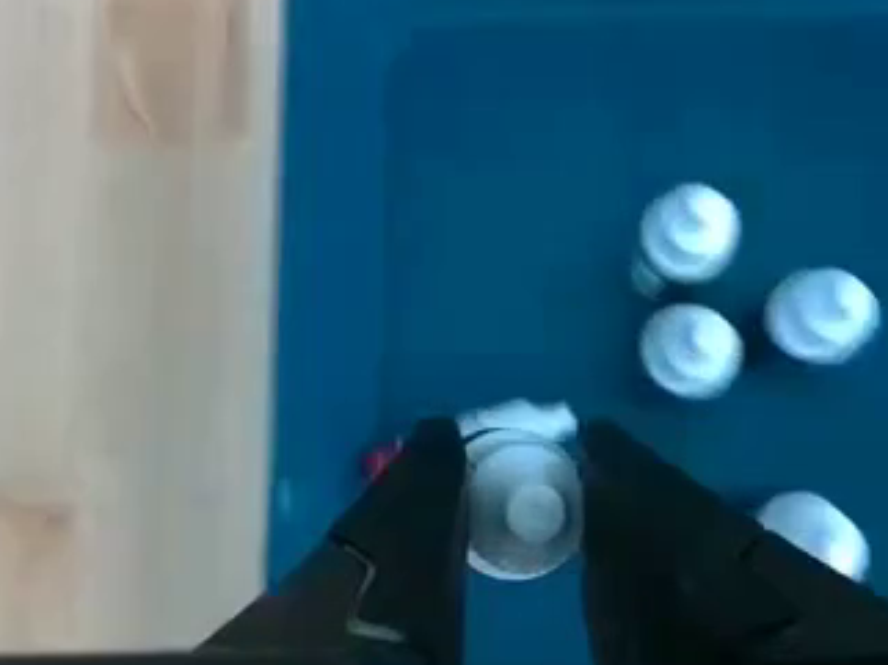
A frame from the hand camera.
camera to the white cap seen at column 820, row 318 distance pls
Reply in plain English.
The distance from the camera to the white cap seen at column 820, row 318 comes out to 7.5 inches.
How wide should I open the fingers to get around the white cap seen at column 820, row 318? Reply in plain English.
To grasp the white cap seen at column 820, row 318, the gripper must open about 0.8 inches.
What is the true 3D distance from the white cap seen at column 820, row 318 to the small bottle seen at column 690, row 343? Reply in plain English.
The 3D distance between the white cap seen at column 820, row 318 and the small bottle seen at column 690, row 343 comes to 1.2 inches.
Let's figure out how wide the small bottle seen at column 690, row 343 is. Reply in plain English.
A gripper closing on the small bottle seen at column 690, row 343 needs an opening of about 0.8 inches.
